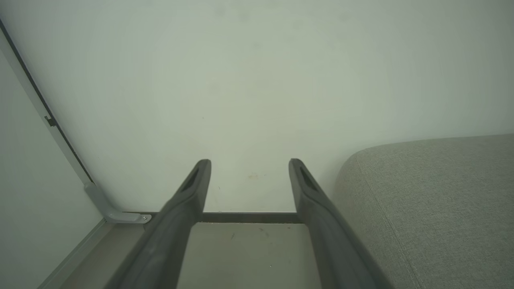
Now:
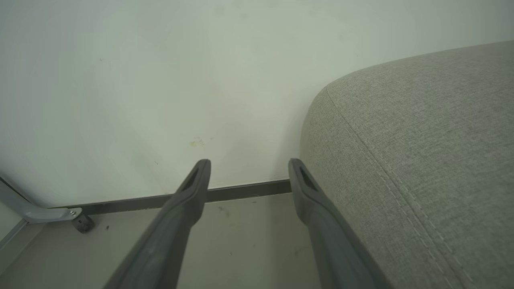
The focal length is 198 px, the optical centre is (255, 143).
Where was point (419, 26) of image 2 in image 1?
[422, 120]
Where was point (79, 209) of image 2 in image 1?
[149, 216]
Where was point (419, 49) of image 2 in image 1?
[422, 134]
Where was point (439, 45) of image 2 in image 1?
[437, 133]
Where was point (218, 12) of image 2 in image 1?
[289, 101]
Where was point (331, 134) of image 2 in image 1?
[358, 191]
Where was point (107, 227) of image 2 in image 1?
hidden
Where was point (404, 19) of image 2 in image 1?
[411, 116]
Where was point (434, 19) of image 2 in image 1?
[433, 117]
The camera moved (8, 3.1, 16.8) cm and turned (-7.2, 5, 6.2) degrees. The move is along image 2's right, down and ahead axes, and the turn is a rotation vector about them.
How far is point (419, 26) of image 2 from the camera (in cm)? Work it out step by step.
In image 1: (422, 120)
Lens distortion: too large to triangulate
Depth ~ 28.4 cm
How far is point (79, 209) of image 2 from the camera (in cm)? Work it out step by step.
In image 1: (149, 216)
Lens distortion: too large to triangulate
Depth ~ 55.8 cm
